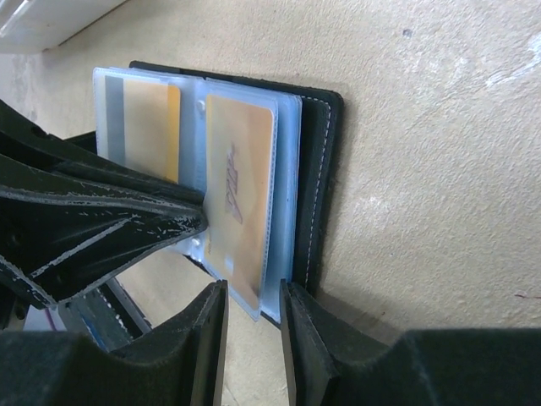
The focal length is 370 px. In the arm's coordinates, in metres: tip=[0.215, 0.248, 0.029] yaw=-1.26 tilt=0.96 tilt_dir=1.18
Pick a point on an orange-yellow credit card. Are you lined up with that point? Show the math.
Orange-yellow credit card: at (238, 122)
Going straight down, the gripper lands at: (263, 269)
Offset right in the picture ≈ -0.015 m
Offset up in the picture ≈ 0.059 m
Picture right, in the arm's axes = (cos(yaw), sin(yaw)) = (cos(-1.26), sin(-1.26)) = (0.306, -0.952)
Picture up, in the arm's axes = (-sin(yaw), cos(yaw)) = (0.952, 0.306)
Move = offset right × picture right + offset up × picture up = -0.015 × (0.306, -0.952) + 0.059 × (0.952, 0.306) = (0.052, 0.032) m
Goal = tip + move = (0.215, 0.248) + (0.052, 0.032) = (0.267, 0.280) m
Distance to move = √(0.052² + 0.032²) = 0.061 m
Lined up (within 0.02 m)? 0.061 ≥ 0.02, so no
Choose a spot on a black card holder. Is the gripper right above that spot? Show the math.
Black card holder: at (323, 105)
Going straight down, the gripper lands at: (263, 269)
Offset right in the picture ≈ 0.023 m
Offset up in the picture ≈ 0.065 m
Picture right, in the arm's axes = (cos(yaw), sin(yaw)) = (cos(-1.26), sin(-1.26)) = (0.306, -0.952)
Picture up, in the arm's axes = (-sin(yaw), cos(yaw)) = (0.952, 0.306)
Move = offset right × picture right + offset up × picture up = 0.023 × (0.306, -0.952) + 0.065 × (0.952, 0.306) = (0.069, -0.002) m
Goal = tip + move = (0.215, 0.248) + (0.069, -0.002) = (0.284, 0.246) m
Distance to move = √(0.069² + (-0.002)²) = 0.069 m
Lined up (within 0.02 m)? 0.069 ≥ 0.02, so no
